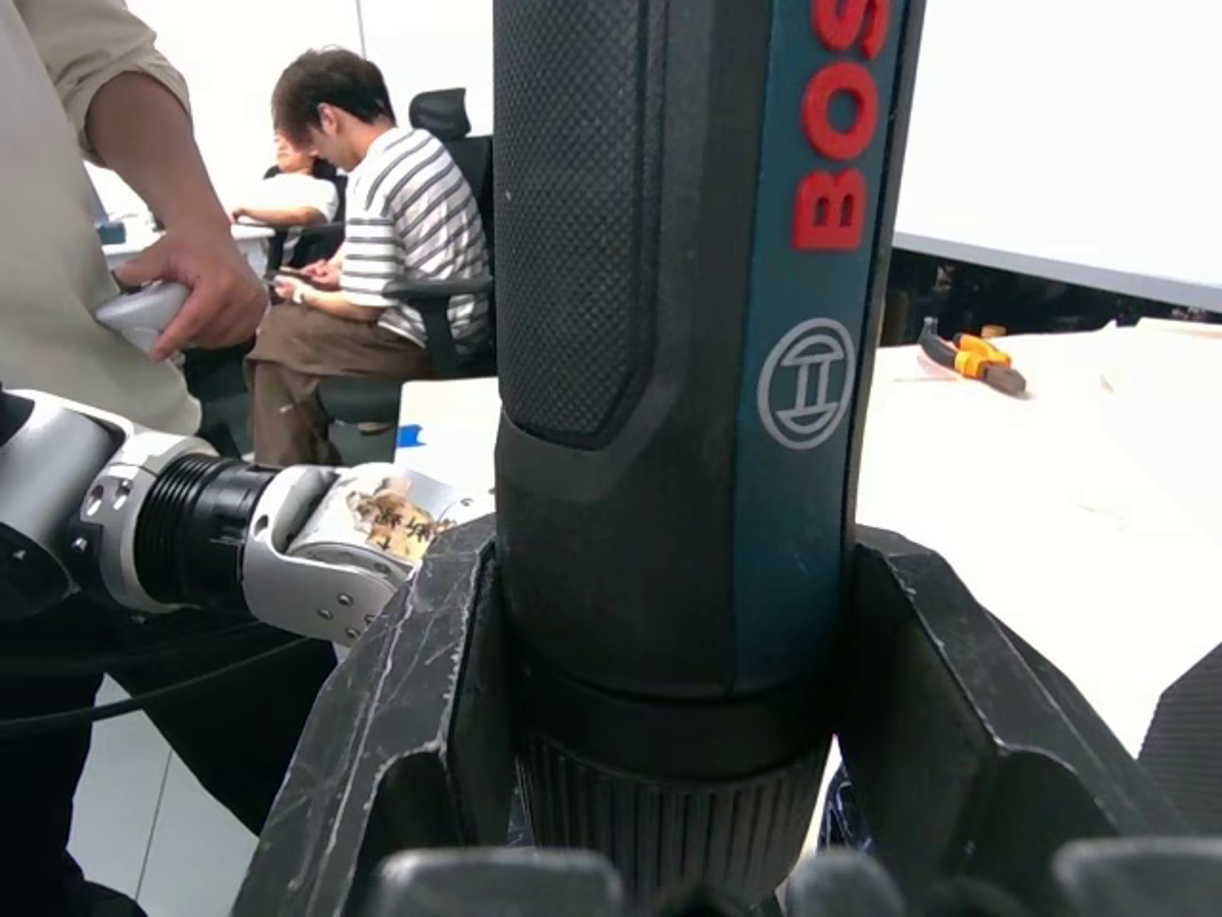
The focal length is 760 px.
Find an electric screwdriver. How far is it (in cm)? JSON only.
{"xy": [701, 151], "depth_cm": 5.6}
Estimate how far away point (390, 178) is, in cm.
155.1
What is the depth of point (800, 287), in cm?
6.0
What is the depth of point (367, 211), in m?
1.546
